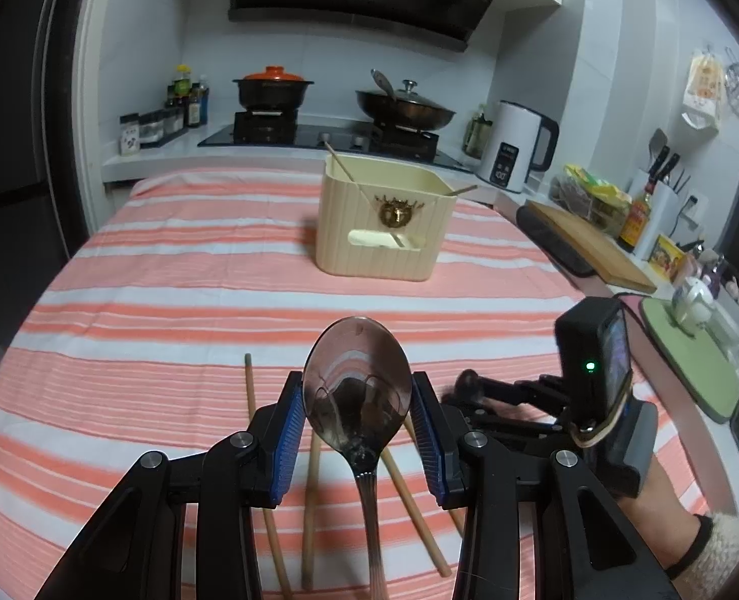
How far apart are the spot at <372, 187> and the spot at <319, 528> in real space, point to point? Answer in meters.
Around 0.320m.
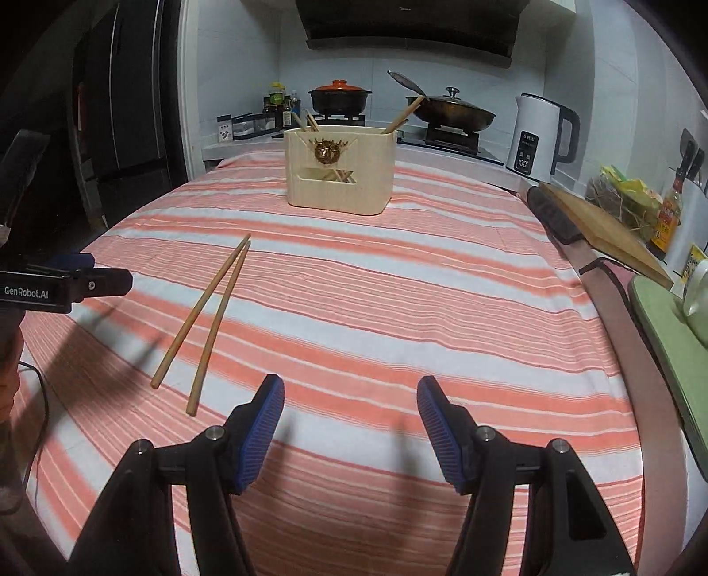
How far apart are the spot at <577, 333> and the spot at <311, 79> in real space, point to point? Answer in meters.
Around 1.423m.
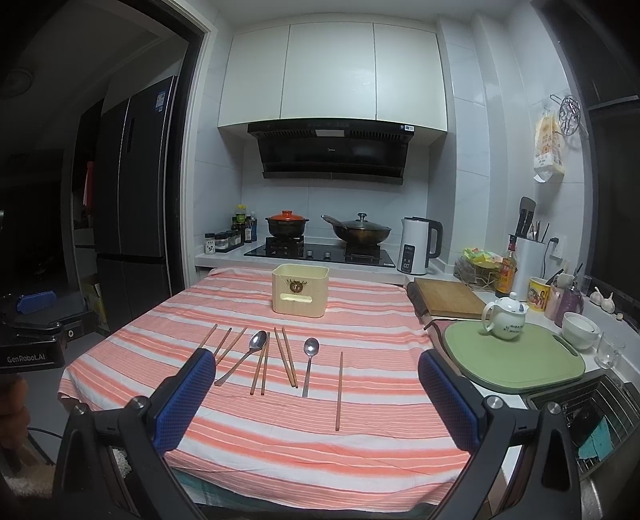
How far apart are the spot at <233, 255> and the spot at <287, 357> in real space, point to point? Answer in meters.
Around 0.819m.
